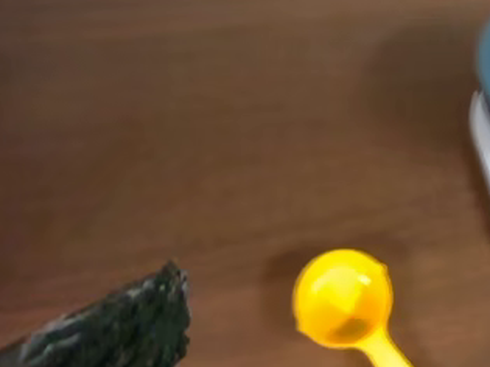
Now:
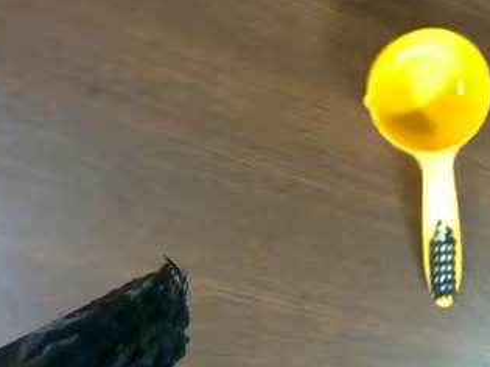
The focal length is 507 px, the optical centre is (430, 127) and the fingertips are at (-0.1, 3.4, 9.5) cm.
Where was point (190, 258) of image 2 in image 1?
out of view
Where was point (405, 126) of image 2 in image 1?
[344, 334]
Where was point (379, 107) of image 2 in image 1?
[317, 329]
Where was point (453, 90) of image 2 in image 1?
[363, 288]
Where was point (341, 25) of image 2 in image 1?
[268, 294]
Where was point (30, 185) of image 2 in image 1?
out of view
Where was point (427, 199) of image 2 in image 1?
out of view
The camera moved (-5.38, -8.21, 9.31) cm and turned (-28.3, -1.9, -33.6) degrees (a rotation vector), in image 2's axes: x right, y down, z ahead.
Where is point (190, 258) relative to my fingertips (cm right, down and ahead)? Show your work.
Match in image 1: out of view, so can't triangulate
Depth by eye: about 26.1 cm
Right of the camera: about -12.5 cm
Down from the camera: about 6.9 cm
Offset = (right, down, depth) - fingertips = (-12.5, 6.9, 26.1) - (-0.1, 3.4, 9.5) = (-12.4, 3.5, 16.6) cm
Between the fingers? no
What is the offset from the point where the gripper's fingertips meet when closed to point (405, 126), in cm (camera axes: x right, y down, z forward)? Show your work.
Match in image 1: (344, 334)
Lens distortion: small
Without the rotation = (344, 334) rotated by (28.3, 1.9, 33.6) degrees = (340, 14)
Disparity in y = 14 - 126 = -112 px
Pixels from centre = 14 - 127 = -113 px
Depth = (focal length * move down - pixels from centre * move ahead) / disparity = (507 * (-8.21) - (-113) * 9.31) / (-112) = (-4162.47 - (-1052.03)) / (-112) = -3110.44 / (-112) = 27.8 cm
Right of the camera = (x - centre x) * depth / focal length = (405 - 430) * 27.8 / 507 = -1.4 cm
Down from the camera = (y - centre y) * depth / focal length = (126 - 127) * 27.8 / 507 = -0.1 cm
Offset = (right, down, depth) - fingertips = (-1.4, -0.1, 27.8) - (-0.1, 3.4, 9.5) = (-1.3, -3.5, 18.3) cm
Between the fingers? no
